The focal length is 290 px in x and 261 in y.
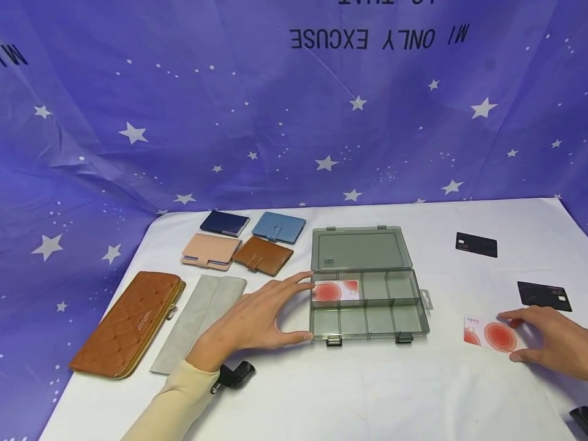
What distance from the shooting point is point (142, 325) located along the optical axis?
529mm

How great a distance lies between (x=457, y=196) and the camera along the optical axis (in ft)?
2.186

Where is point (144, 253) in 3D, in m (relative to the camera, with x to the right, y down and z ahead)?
(-0.319, 0.078, 0.671)

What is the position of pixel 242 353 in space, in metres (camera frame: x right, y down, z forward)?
(-0.083, 0.243, 0.487)

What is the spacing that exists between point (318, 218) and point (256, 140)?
0.775 ft

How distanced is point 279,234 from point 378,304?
26.9cm

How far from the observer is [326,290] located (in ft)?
1.780

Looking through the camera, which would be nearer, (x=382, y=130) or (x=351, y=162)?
(x=382, y=130)

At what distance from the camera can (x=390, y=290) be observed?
0.530 metres

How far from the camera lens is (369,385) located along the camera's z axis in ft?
1.422

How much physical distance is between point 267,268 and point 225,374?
21.2cm

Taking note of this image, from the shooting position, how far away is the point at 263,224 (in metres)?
0.675

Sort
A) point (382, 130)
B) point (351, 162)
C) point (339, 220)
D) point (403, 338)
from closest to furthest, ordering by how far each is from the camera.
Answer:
point (403, 338) < point (382, 130) < point (351, 162) < point (339, 220)

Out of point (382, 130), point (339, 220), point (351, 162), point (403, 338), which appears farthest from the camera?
point (339, 220)

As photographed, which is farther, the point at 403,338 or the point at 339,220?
the point at 339,220

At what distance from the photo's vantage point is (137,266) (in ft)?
2.115

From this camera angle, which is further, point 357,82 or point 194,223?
point 194,223

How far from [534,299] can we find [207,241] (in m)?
0.661

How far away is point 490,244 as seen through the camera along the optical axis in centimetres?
57.6

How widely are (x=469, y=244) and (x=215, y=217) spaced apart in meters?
0.580

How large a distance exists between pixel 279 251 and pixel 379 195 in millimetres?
284

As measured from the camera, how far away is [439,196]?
67.1cm

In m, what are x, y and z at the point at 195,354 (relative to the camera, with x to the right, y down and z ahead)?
(-0.135, 0.207, 0.422)
